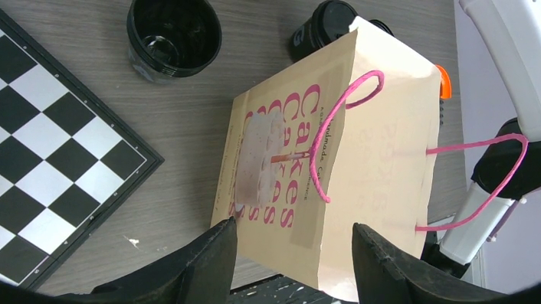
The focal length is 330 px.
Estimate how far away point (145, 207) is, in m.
0.420
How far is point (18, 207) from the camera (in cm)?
33.3
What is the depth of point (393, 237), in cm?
29.4
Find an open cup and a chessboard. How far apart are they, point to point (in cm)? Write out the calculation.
Open cup: pixel (173, 34), depth ~ 40.1 cm
Chessboard: pixel (43, 145), depth ~ 34.4 cm
Difference across the image ~ 18.3 cm
Depth difference = 40.1 - 34.4 = 5.7 cm
Straight-line distance = sqrt(difference across the image**2 + depth difference**2) = sqrt(18.3**2 + 5.7**2) = 19.2 cm
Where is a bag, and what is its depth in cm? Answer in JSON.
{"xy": [342, 145], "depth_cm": 25.1}
